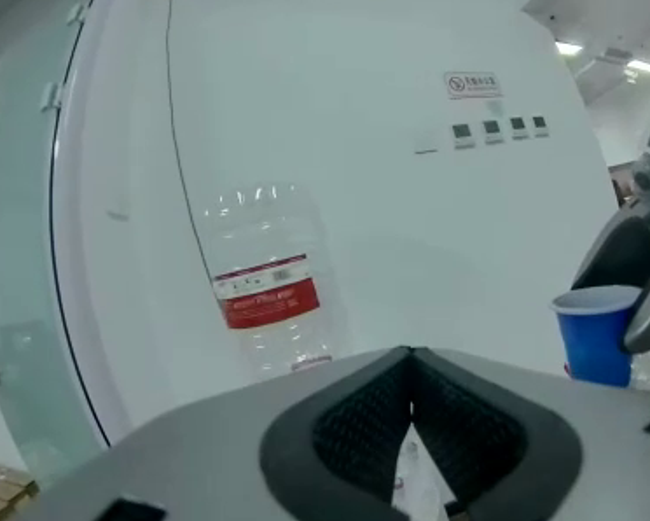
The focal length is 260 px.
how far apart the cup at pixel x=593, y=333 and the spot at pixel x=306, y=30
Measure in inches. Approx. 45.5 in.
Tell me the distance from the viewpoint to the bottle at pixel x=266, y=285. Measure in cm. Approx. 46.4 cm.
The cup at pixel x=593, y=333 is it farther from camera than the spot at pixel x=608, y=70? No.
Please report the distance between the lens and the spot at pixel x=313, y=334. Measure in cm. Approx. 50.4 cm.
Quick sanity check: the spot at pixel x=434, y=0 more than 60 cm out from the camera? Yes.
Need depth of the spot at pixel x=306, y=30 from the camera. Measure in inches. Approx. 30.9 in.
